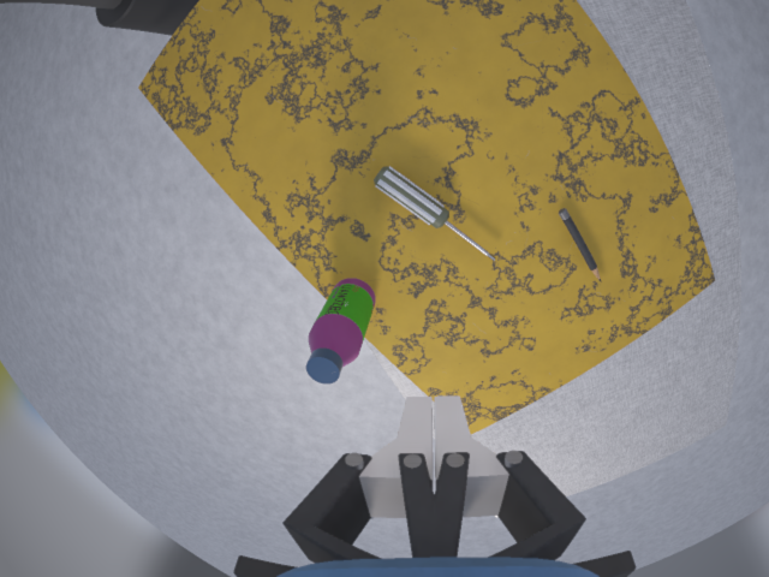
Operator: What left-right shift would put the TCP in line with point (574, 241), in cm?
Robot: right: 15.4 cm
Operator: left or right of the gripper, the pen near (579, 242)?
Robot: right
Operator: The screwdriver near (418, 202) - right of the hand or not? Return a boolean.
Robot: false
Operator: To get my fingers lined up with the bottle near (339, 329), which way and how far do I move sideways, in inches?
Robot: left: 3.1 in
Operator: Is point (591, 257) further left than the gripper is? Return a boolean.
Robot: false
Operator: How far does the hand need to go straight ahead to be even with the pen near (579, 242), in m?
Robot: 0.258 m
